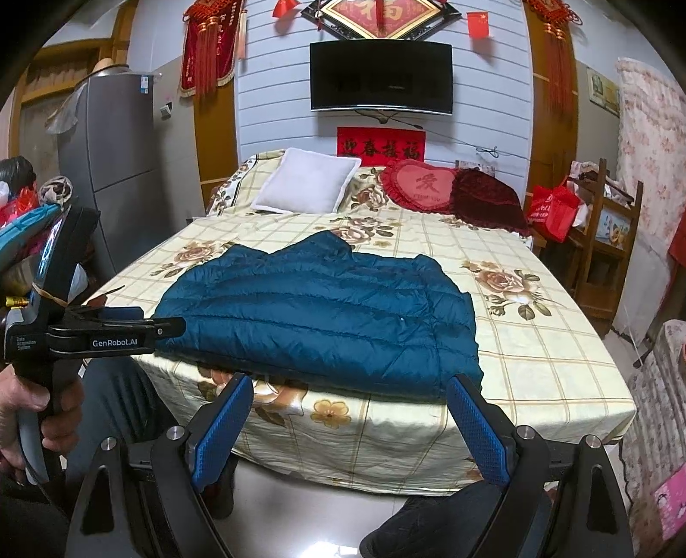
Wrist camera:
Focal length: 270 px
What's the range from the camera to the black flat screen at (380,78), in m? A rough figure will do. 1.05 m.
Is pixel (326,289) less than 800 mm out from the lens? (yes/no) Yes.
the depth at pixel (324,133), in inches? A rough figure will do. 54 in.
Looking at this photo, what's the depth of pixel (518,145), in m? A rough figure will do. 1.14 m.
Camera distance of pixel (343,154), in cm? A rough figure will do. 141 cm.
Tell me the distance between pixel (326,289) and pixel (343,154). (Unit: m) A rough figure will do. 1.26 m.
